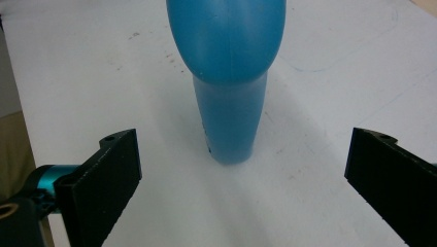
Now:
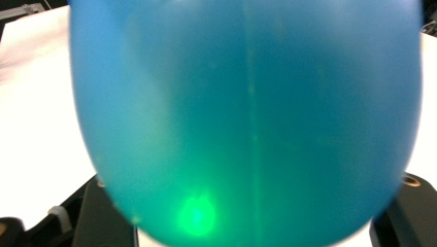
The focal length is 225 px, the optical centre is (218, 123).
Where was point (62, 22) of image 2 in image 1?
out of view
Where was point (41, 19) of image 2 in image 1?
out of view
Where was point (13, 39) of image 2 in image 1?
out of view
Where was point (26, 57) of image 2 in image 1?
out of view
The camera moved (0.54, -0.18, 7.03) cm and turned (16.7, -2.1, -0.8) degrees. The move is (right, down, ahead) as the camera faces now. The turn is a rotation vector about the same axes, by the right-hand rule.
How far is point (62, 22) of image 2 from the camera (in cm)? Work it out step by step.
In image 1: out of view, so can't triangulate
Estimated depth ≈ 45.3 cm
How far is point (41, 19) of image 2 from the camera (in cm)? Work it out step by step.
In image 1: out of view, so can't triangulate
Estimated depth ≈ 47.9 cm
